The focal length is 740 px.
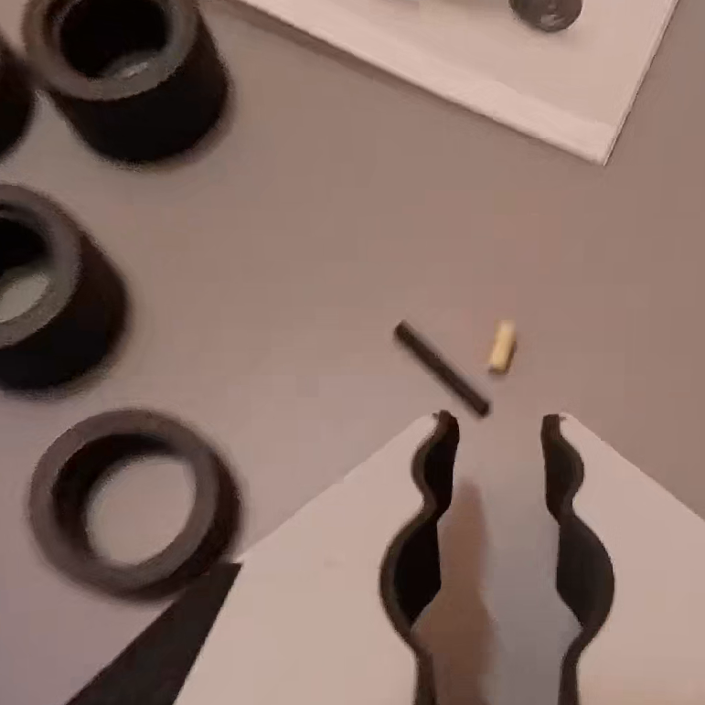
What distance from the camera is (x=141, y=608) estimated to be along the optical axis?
0.179 meters

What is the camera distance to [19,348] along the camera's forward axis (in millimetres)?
186

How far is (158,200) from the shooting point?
221 mm

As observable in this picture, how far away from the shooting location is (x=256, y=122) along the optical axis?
8.91 inches
